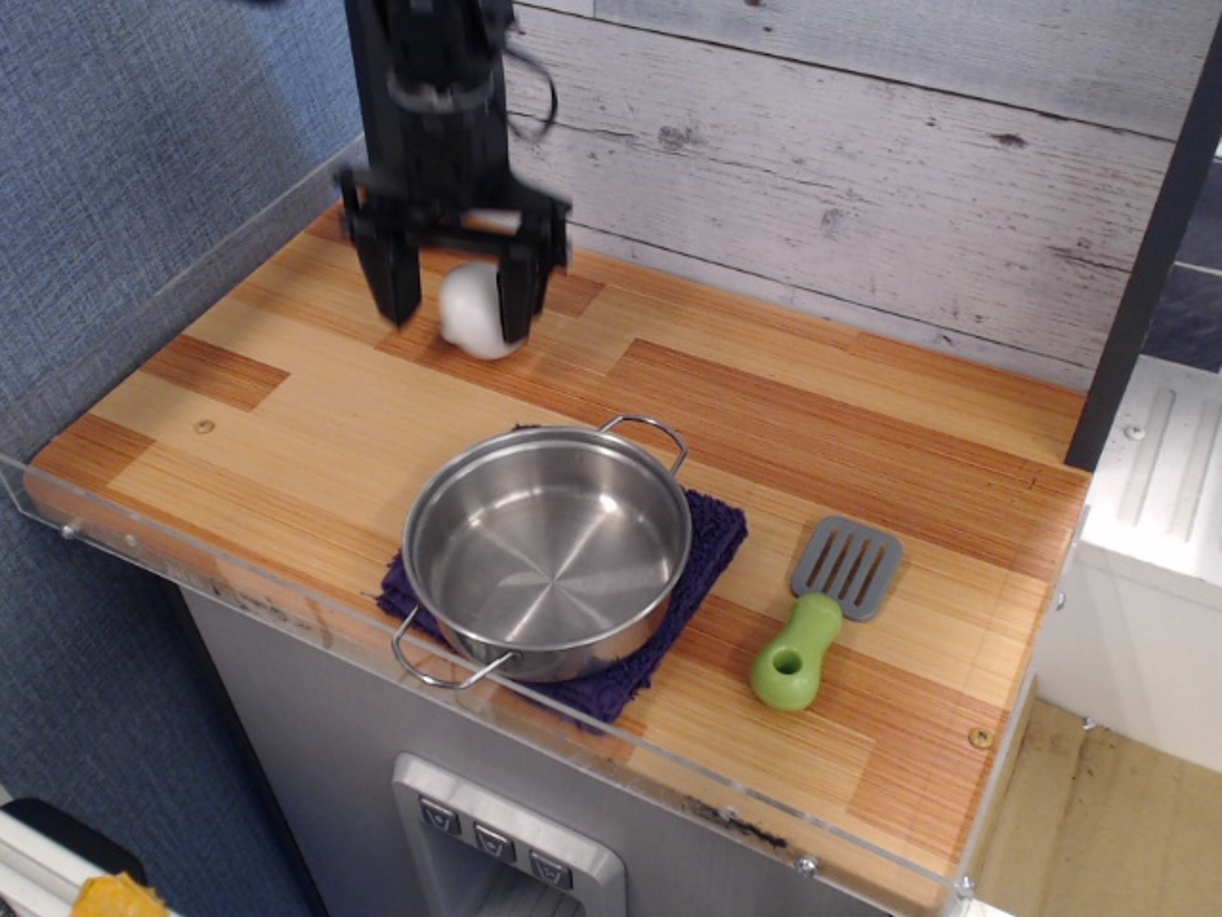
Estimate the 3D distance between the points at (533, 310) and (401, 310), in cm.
5.9
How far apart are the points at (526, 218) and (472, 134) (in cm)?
4.4
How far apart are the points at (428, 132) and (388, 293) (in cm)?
8.1
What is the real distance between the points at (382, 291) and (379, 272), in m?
0.01
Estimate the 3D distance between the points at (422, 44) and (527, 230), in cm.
8.3
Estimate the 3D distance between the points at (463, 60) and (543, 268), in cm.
9.1
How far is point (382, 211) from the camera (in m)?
0.49
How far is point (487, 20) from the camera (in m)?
0.42
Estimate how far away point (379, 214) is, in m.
0.48
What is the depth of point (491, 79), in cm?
44.6
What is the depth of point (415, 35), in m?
0.42
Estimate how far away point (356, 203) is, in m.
0.49
